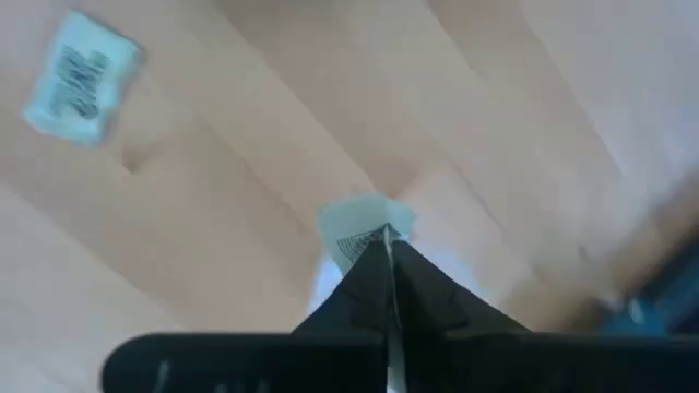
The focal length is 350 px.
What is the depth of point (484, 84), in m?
0.215
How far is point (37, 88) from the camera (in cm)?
17.4
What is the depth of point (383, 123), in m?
0.208
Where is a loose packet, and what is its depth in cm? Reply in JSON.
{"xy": [82, 79], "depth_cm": 17.5}
